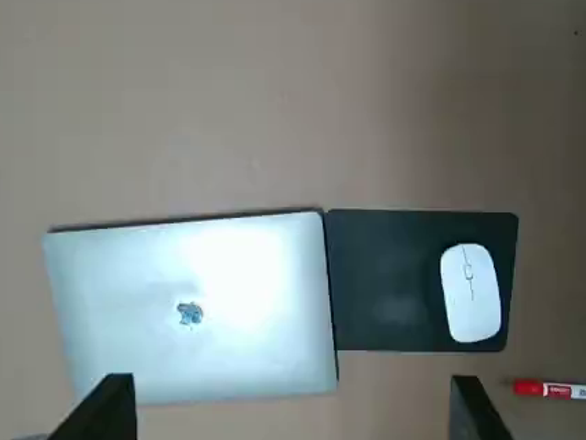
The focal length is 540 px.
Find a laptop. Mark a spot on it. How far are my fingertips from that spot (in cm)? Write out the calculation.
Where the fingertips would meet: pixel (296, 382), depth ≈ 15.6 cm
Laptop: pixel (210, 311), depth ≈ 59.3 cm
Ahead = object depth - fingertip depth = 59.3 - 15.6 = 43.7 cm
Right of the fingertips ≈ -11.9 cm
Down from the fingertips ≈ 6.2 cm
Distance = sqrt(ahead^2 + right^2 + down^2) = sqrt(43.7^2 + (-11.9)^2 + 6.2^2) = 45.7 cm
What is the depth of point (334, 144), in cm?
56.1
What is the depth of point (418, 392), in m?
0.622
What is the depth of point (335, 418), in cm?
63.0
